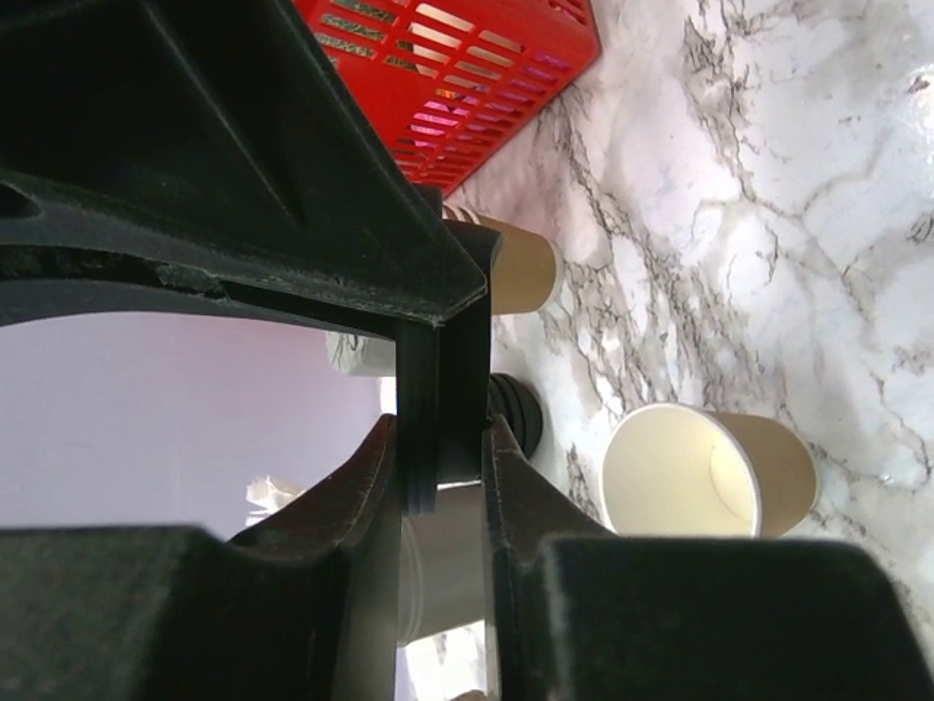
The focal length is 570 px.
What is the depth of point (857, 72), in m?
0.29
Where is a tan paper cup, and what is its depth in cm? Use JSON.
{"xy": [686, 470], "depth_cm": 34.5}
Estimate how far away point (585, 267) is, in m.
0.44
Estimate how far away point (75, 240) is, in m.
0.10
